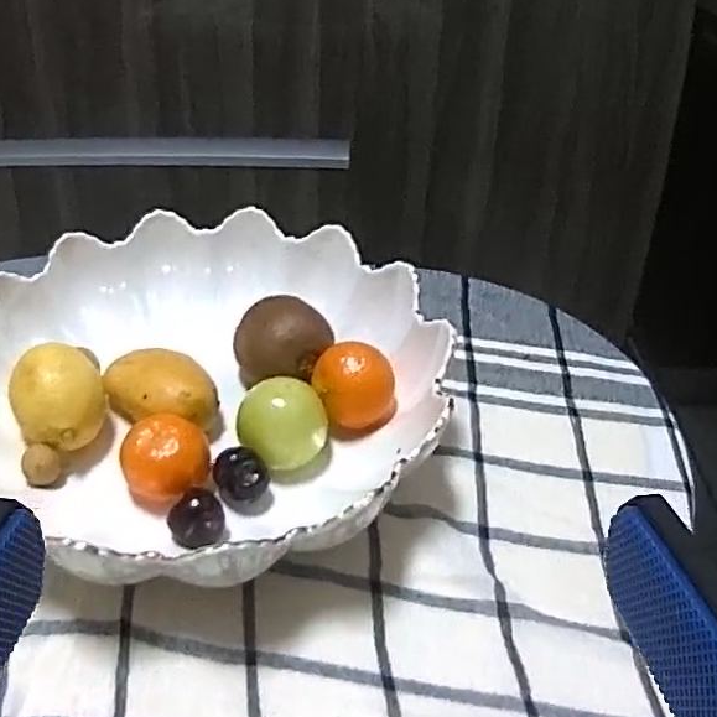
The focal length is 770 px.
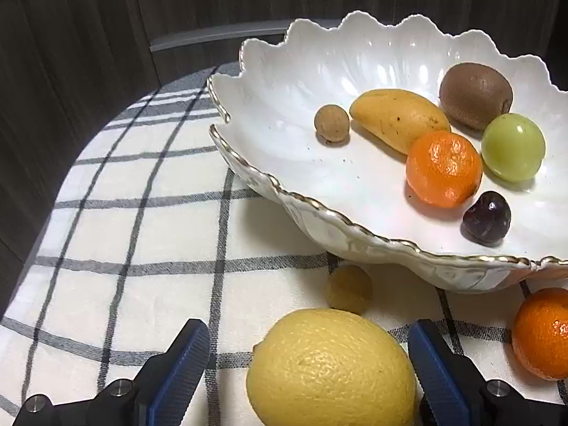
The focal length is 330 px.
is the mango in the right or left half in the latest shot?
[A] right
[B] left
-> A
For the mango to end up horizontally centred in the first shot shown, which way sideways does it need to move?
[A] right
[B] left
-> A
